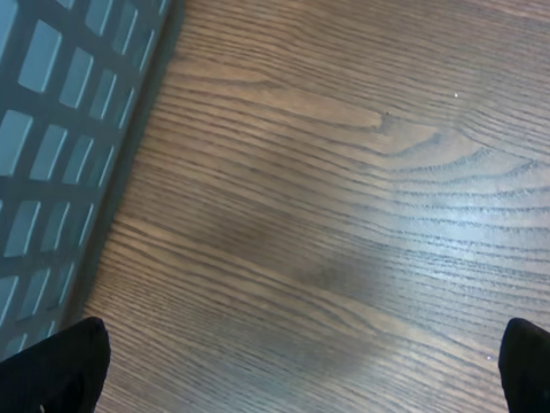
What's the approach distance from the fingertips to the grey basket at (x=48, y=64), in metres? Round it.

0.09

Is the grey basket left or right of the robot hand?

left

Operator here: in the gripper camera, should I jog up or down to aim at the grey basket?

up

